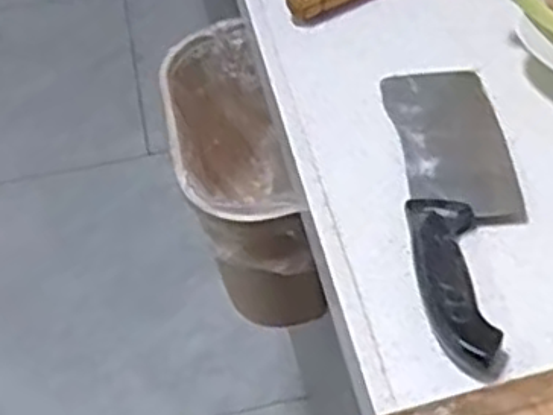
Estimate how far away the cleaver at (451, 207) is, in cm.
61.4
